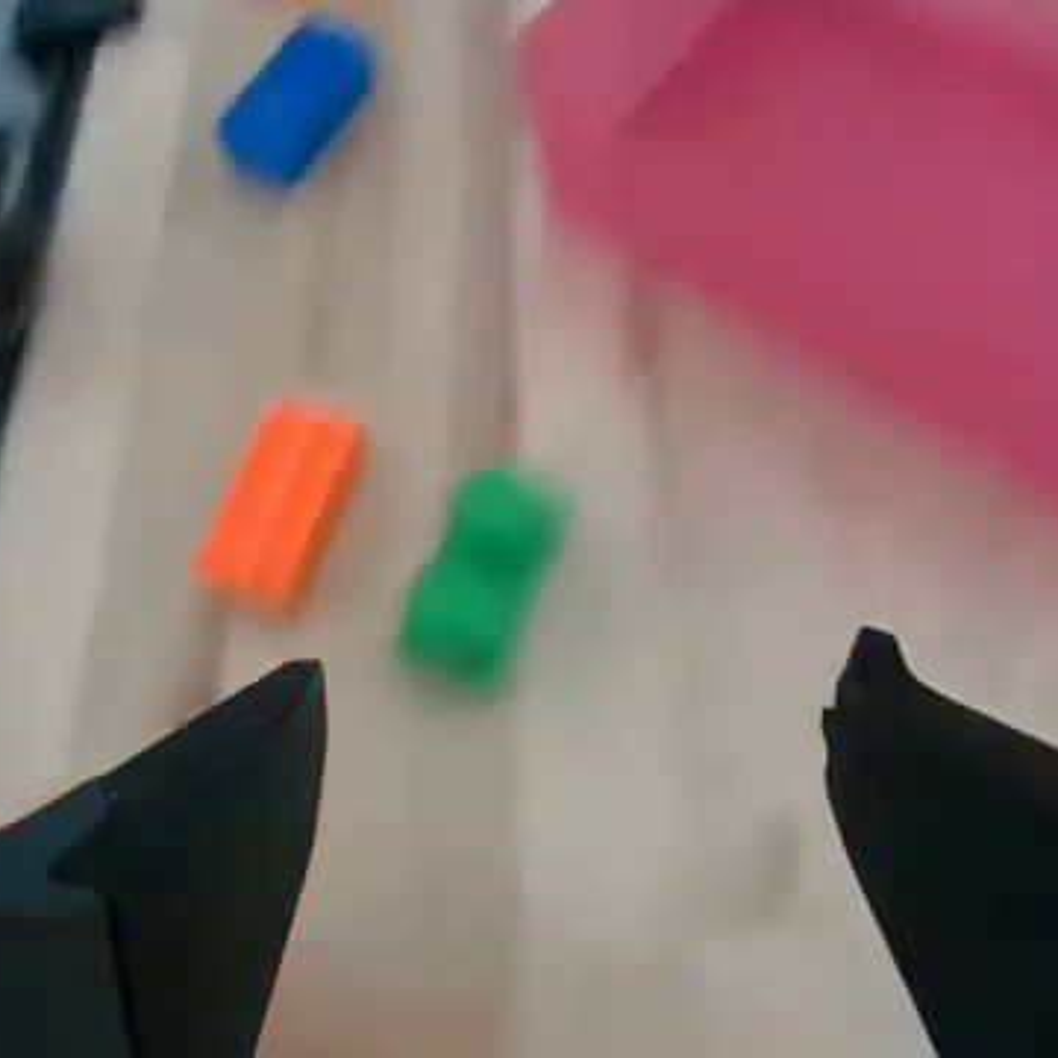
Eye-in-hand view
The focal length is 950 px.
From this camera angle, which side of the green two-stud block @ (480, 577) should you search to find the orange block @ (257, 559): left or right?
Left.
To carry the orange block @ (257, 559) over to the green two-stud block @ (480, 577), should the arm head toward the left side of the frame?
No.
